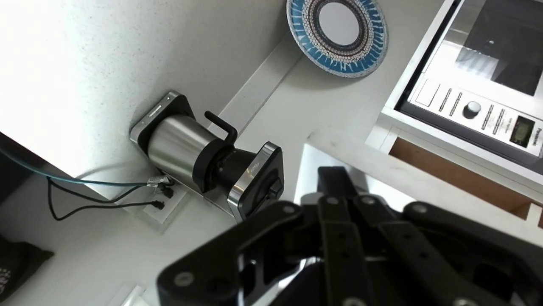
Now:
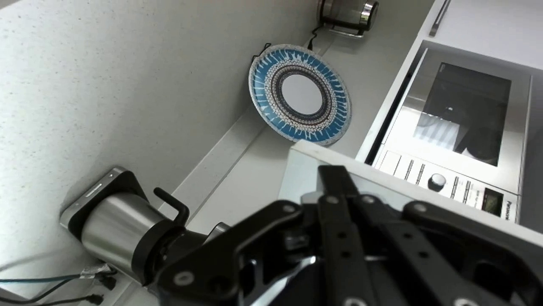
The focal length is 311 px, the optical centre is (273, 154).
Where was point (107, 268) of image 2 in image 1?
[167, 180]
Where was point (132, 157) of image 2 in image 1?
[184, 82]
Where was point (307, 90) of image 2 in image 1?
[344, 19]
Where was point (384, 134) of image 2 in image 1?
[425, 64]
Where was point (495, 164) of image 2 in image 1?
[532, 93]
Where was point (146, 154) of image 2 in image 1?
[195, 80]
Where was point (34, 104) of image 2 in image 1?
[108, 29]
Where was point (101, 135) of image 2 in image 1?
[159, 60]
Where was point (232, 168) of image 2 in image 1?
[269, 98]
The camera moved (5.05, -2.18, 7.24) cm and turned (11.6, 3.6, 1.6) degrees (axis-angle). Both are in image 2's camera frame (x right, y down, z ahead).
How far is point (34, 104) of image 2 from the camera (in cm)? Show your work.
Same point in image 1: (108, 29)
Lens distortion: small
Corrected for the turn = (108, 29) rotated by (-11.6, -3.6, -1.6) degrees = (90, 99)
Shift in x = 90 − 34 = 56 px
Pixels from centre = 90 − 273 = -183 px
Depth = (focal length × move right − pixels from centre × move ahead) ÷ shift = (311 × 5.05 − (-183) × 7.24) ÷ 56 = (1570.55 − (-1324.92)) ÷ 56 = 2895.47 ÷ 56 = 51.7 cm
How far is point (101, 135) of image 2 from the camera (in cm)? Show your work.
Same point in image 1: (159, 60)
Lens distortion: small
Corrected for the turn = (159, 60) rotated by (-11.6, -3.6, -1.6) degrees = (139, 128)
Shift in x = 139 − 101 = 38 px
Pixels from centre = 139 − 273 = -134 px
Depth = (focal length × move right − pixels from centre × move ahead) ÷ shift = (311 × 5.05 − (-134) × 7.24) ÷ 38 = (1570.55 − (-970.16)) ÷ 38 = 2540.71 ÷ 38 = 66.9 cm
